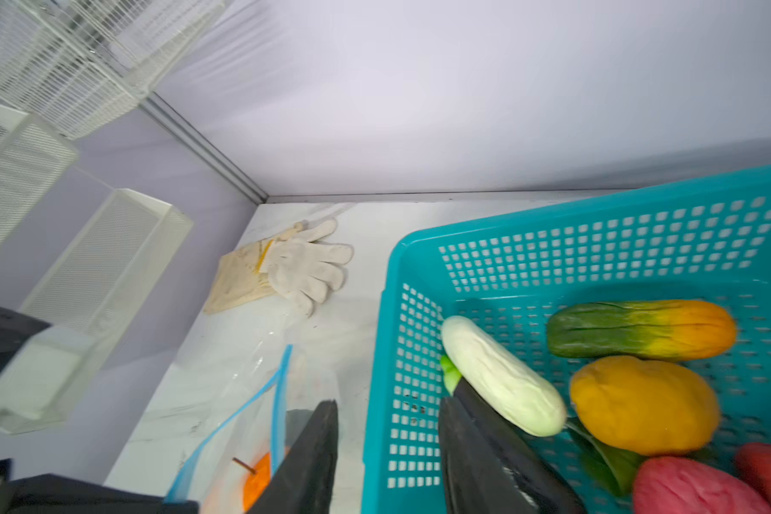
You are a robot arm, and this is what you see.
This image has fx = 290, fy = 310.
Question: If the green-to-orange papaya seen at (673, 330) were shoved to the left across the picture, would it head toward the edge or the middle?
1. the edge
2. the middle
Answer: 2

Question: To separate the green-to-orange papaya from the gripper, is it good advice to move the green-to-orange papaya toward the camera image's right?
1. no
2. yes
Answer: 2

